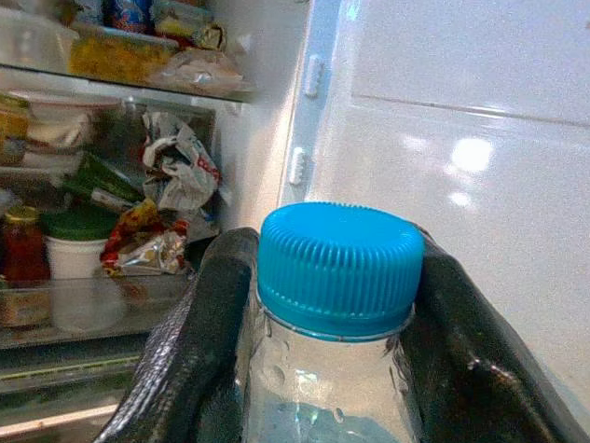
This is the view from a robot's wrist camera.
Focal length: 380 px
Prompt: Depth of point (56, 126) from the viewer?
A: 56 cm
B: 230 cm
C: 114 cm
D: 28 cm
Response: A

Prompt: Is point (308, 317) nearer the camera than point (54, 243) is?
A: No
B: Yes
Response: B

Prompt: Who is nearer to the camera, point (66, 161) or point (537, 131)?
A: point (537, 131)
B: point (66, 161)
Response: A

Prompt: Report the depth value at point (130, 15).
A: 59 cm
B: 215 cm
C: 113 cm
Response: A

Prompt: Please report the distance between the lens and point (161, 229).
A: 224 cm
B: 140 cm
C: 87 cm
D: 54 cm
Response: D

